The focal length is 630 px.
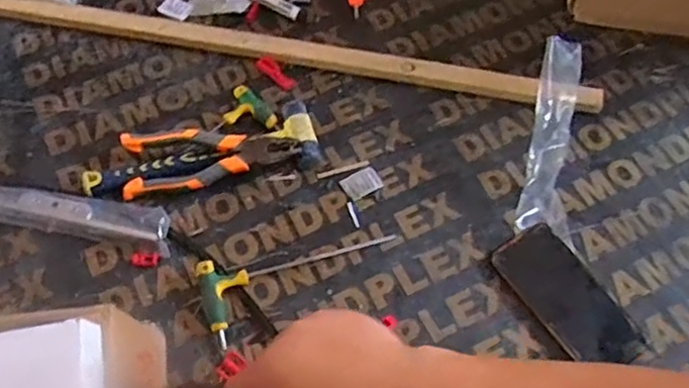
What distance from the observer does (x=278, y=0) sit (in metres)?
0.809

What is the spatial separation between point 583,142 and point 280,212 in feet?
1.186

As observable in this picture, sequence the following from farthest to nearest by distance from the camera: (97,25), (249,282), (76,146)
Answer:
(97,25) > (76,146) > (249,282)

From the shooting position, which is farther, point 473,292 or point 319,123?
point 319,123

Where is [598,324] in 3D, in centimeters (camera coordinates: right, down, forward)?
(24.6, 12.7, 62.3)

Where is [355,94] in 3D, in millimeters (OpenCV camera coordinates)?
(13, -121, 765)

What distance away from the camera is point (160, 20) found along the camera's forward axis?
2.604 ft

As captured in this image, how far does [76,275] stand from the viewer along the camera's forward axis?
2.112 ft

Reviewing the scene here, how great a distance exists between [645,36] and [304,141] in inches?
18.53

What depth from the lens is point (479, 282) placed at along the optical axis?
0.659 meters

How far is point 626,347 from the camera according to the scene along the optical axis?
615 mm

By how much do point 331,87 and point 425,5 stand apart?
19.3 centimetres

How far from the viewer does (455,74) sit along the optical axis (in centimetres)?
77.2

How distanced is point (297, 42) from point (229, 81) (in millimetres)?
97

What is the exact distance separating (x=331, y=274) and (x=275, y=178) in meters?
0.130

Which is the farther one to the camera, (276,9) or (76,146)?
(276,9)

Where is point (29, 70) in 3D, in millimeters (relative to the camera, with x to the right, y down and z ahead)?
(-396, -156, 774)

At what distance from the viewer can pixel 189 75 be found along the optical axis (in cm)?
77.0

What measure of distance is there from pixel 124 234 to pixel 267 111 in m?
0.214

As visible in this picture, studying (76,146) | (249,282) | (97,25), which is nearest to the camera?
(249,282)

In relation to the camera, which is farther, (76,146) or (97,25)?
(97,25)

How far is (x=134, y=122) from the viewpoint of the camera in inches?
28.93

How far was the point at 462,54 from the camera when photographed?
31.74 inches
